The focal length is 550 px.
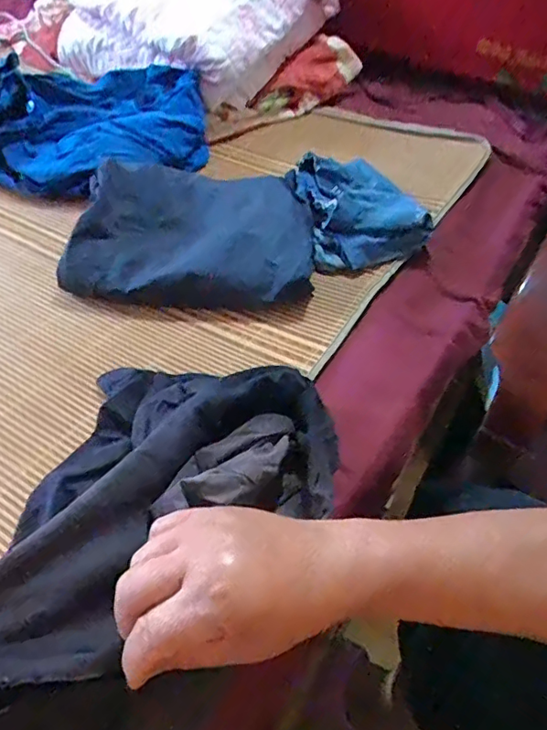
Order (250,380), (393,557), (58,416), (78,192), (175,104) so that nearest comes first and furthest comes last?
1. (393,557)
2. (250,380)
3. (58,416)
4. (78,192)
5. (175,104)

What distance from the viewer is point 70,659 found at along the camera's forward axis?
0.299m

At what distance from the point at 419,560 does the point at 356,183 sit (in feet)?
1.909

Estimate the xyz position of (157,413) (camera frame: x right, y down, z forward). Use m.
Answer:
(-0.102, 0.043, 0.488)

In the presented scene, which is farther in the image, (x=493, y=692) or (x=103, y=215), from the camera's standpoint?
(x=103, y=215)

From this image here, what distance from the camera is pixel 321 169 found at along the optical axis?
29.02 inches

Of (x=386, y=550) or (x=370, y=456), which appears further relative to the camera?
(x=370, y=456)

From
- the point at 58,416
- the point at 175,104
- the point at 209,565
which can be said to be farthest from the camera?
the point at 175,104

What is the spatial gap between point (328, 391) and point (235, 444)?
192 mm

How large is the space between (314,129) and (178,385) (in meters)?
0.705

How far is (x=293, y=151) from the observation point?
1.063 meters

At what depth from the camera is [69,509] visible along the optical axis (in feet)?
1.094

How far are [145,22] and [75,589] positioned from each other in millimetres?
904

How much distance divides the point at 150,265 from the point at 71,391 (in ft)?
0.592

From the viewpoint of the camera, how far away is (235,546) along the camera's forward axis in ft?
0.958

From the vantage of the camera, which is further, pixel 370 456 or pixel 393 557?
pixel 370 456

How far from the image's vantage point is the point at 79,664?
0.297 metres

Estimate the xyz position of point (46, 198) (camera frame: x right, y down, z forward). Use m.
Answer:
(-0.334, -0.245, 0.813)

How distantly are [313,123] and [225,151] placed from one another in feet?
0.698

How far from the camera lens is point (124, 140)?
2.624 ft

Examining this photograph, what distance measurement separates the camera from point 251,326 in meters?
0.621

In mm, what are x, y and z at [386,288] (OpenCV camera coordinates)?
(134, -91, 658)

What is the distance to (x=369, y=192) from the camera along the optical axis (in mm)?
739
